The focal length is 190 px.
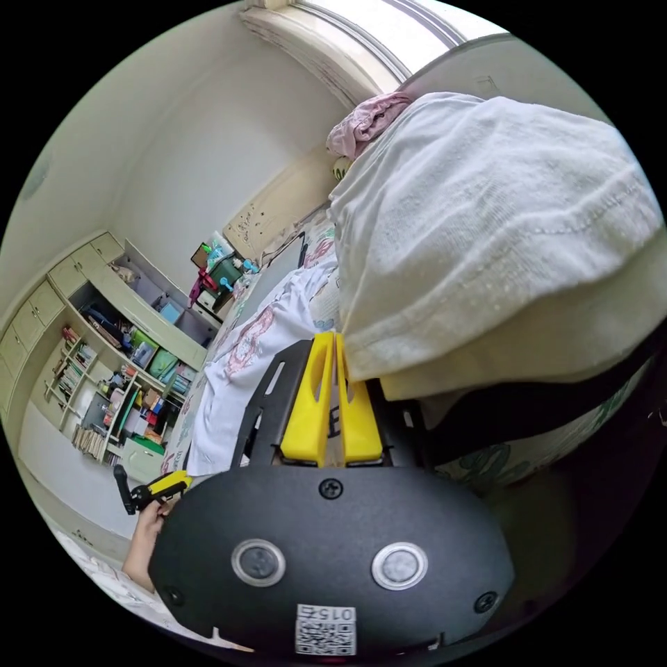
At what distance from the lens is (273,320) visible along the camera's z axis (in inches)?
35.35

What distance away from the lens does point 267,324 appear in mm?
912

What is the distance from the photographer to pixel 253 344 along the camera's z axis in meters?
0.863
